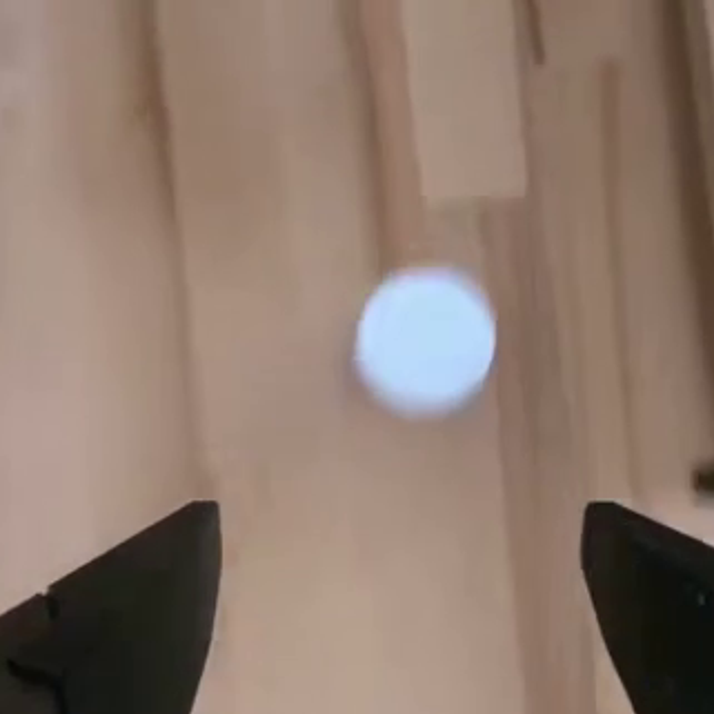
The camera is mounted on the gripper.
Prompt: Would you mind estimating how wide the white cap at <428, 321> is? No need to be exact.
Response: 4 cm

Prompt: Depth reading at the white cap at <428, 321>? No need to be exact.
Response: 19 cm

